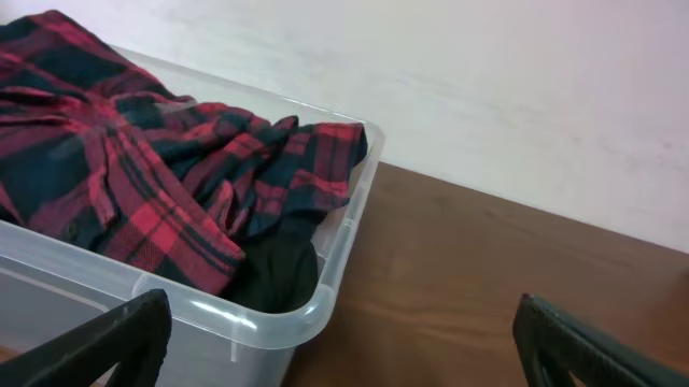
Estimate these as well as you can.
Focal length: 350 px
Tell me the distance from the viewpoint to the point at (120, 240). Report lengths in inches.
Roughly 7.3 inches from the viewpoint.
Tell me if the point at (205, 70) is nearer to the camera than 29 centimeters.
No
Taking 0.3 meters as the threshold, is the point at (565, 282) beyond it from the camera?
Yes
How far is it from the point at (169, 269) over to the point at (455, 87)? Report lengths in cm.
Best guess: 50.1 centimeters.
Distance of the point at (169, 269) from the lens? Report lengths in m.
It's about 0.180 meters away.
